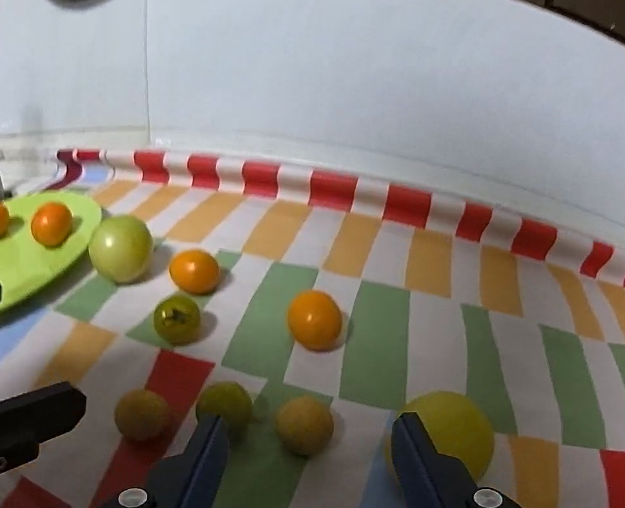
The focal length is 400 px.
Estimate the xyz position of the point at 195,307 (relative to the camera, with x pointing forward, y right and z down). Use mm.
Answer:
(228, -69, 31)

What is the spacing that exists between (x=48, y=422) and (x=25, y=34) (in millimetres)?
566

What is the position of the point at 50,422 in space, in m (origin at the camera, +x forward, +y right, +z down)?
(0.094, -0.081, 0.048)

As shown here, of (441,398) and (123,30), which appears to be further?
(123,30)

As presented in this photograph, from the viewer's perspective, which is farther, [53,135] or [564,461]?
[53,135]

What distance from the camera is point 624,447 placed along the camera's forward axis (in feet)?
0.572

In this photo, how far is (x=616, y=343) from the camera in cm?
26.1

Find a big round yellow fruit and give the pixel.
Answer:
(445, 441)

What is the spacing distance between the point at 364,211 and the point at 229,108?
179 millimetres

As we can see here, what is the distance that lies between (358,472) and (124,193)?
15.07 inches

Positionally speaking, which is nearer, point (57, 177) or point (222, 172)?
point (222, 172)

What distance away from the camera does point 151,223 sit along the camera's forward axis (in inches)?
13.90

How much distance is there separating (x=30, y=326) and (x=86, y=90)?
336 millimetres

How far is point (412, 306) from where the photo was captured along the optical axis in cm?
27.9

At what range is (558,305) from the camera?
30.1 centimetres

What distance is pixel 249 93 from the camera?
38.4 cm

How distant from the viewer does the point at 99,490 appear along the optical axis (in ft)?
0.460

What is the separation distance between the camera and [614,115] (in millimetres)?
292
